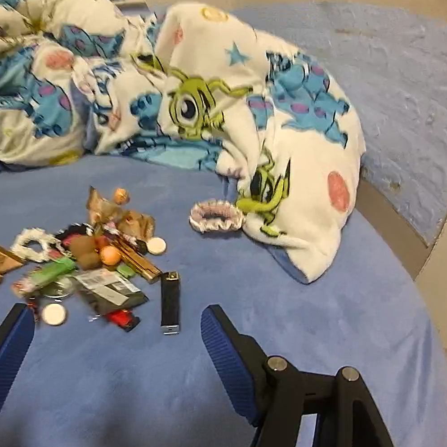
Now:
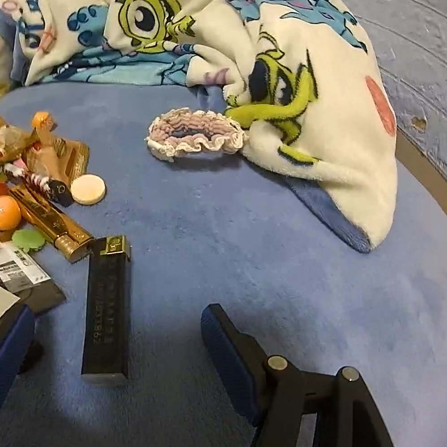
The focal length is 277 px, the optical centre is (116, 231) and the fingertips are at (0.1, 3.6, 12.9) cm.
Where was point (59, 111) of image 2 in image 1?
[129, 186]
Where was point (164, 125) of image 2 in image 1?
[200, 210]
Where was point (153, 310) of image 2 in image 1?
[192, 308]
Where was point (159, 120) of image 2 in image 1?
[197, 206]
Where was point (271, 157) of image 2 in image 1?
[256, 232]
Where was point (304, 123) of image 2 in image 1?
[278, 212]
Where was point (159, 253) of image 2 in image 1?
[195, 281]
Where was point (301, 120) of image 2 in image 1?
[275, 211]
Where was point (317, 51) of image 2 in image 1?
[296, 159]
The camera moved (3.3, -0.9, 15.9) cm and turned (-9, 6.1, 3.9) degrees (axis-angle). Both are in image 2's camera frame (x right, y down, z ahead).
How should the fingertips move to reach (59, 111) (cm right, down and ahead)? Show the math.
In image 1: (129, 186)
Lens distortion: too large to triangulate
Estimated depth ≈ 30.8 cm
Right of the camera ≈ -7.0 cm
Down from the camera ≈ -14.6 cm
From the fingertips = (right, down, depth) − fingertips = (-7.0, -14.6, 30.8) − (0.1, 3.6, 12.9) = (-7.1, -18.2, 17.9) cm
If I closed now, would that point be between the fingertips? no
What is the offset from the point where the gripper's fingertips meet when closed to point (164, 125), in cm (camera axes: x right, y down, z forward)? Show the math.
In image 1: (200, 210)
Lens distortion: too large to triangulate
Estimated depth ≈ 20.2 cm
Right of the camera ≈ 3.8 cm
Down from the camera ≈ -8.2 cm
From the fingertips = (right, down, depth) − fingertips = (3.8, -8.2, 20.2) − (0.1, 3.6, 12.9) = (3.7, -11.8, 7.3) cm
If I closed now, would that point be between the fingertips? no
